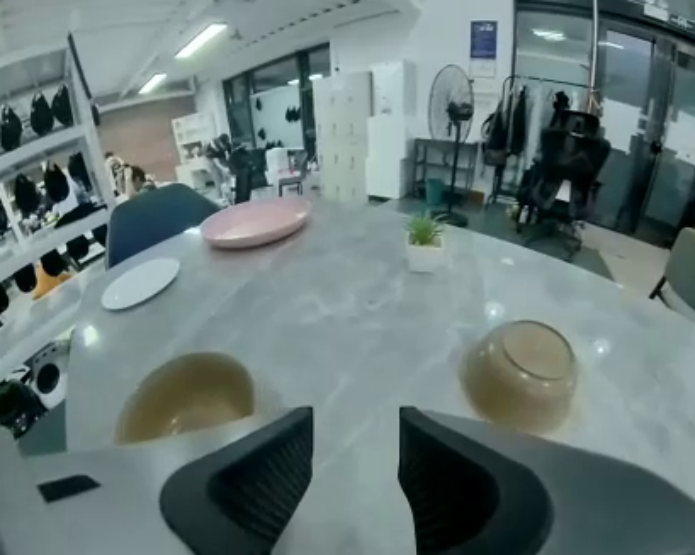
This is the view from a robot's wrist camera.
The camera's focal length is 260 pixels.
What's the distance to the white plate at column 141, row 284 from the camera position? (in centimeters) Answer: 39.9 cm
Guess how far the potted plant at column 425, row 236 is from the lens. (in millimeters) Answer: 347 mm
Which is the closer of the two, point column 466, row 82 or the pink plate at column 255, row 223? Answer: The pink plate at column 255, row 223
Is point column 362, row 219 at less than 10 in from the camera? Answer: Nope
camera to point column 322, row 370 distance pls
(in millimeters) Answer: 243 mm
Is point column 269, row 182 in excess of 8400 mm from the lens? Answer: Nope
